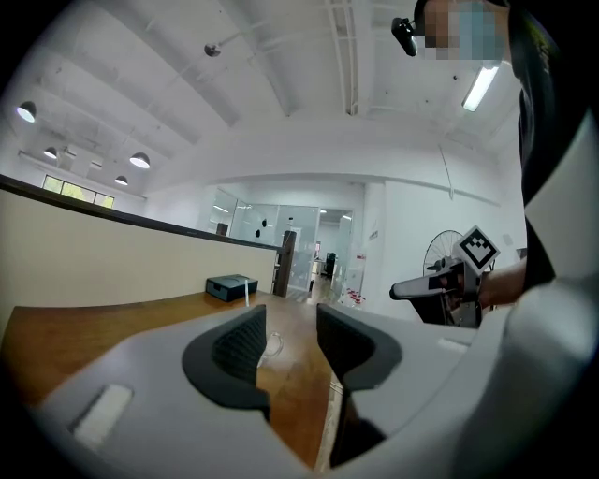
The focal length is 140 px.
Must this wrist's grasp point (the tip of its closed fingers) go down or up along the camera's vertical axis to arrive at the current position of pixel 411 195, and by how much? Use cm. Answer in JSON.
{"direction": "up", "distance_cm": 60.4}

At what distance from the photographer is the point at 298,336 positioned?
0.396m

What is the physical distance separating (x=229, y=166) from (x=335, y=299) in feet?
12.401

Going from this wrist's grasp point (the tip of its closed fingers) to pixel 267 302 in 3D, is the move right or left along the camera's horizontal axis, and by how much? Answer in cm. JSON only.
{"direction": "left", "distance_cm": 15.0}

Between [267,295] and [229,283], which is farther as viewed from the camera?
[267,295]

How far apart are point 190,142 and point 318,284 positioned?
595.1cm

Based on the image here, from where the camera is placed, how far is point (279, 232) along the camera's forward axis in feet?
13.778

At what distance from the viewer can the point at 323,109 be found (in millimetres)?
2125

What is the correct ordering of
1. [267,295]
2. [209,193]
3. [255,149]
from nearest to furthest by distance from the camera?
1. [267,295]
2. [255,149]
3. [209,193]

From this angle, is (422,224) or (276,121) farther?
(276,121)

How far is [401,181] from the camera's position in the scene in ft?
5.285

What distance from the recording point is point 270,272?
1.279 meters

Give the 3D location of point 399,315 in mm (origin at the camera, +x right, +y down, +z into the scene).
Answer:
(1261, 969, 1388)

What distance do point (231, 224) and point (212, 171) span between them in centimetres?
192.3

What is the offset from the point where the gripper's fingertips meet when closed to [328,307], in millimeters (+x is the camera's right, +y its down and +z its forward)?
(18, 5, -2)

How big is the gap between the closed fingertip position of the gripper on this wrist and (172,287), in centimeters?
61.2

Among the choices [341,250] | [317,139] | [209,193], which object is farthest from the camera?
[341,250]

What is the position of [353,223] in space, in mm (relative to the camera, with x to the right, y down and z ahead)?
(1508, -381, 3616)

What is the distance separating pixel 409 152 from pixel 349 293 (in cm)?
233.8

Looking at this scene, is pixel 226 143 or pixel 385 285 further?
pixel 226 143

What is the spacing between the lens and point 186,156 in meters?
3.227

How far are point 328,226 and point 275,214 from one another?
75.28 inches

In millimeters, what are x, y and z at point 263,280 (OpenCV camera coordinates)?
(-283, 364, 1154)

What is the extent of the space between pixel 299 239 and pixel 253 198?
2.133 m

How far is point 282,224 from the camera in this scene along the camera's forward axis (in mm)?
4215

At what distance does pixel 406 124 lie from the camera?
163.4cm

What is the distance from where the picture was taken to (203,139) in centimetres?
312.7
